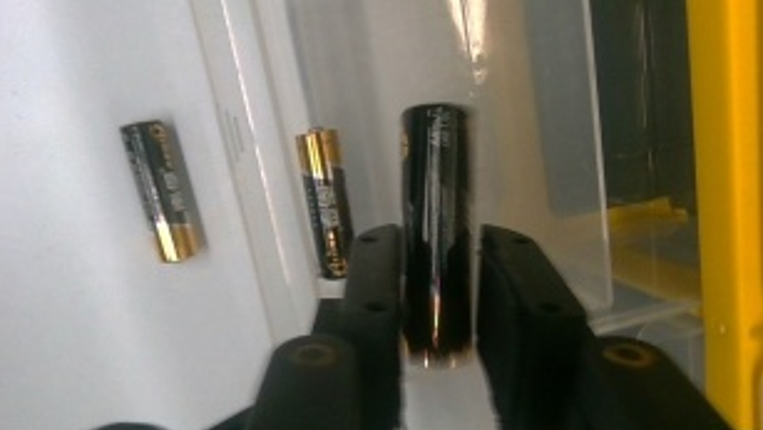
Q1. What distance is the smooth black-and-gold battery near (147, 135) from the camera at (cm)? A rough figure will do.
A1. 18

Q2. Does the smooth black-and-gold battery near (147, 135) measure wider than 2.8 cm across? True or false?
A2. false

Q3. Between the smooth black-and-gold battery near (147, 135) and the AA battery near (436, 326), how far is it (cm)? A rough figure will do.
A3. 13

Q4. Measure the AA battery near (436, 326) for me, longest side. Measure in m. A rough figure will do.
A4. 0.05

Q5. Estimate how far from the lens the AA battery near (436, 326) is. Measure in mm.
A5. 99

